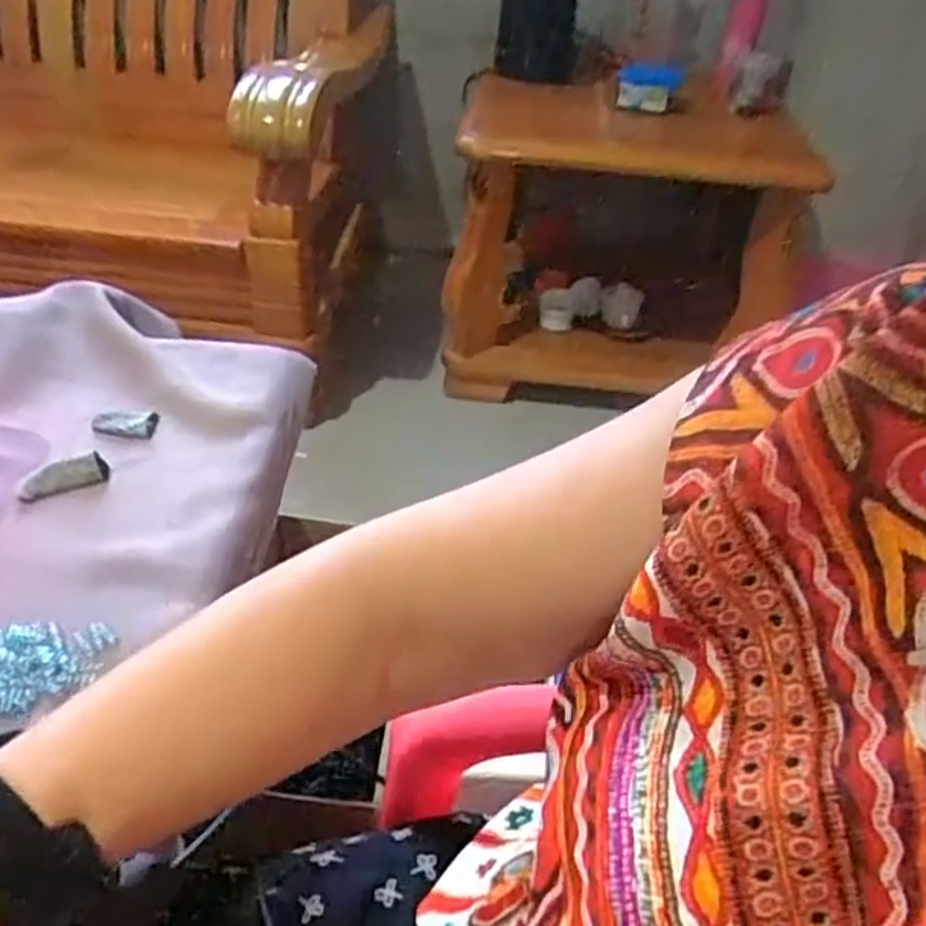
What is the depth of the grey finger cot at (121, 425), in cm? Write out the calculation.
Edge pixels: (91, 424), (158, 425)
Real size ≈ 5.1 cm
Apparent size = √((158 - 91)² + (425 - 424)²) = 67 px
Focal length ≈ 850 px
Depth = focal length × real size / apparent size = 850 × 5.1 / 67 = 64.7 cm
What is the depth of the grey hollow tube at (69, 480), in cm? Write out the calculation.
Edge pixels: (17, 493), (110, 467)
Real size ≈ 6.6 cm
Apparent size = √((110 - 17)² + (493 - 467)²) = 97 px
Depth = focal length × real size / apparent size = 850 × 6.6 / 97 = 57.8 cm
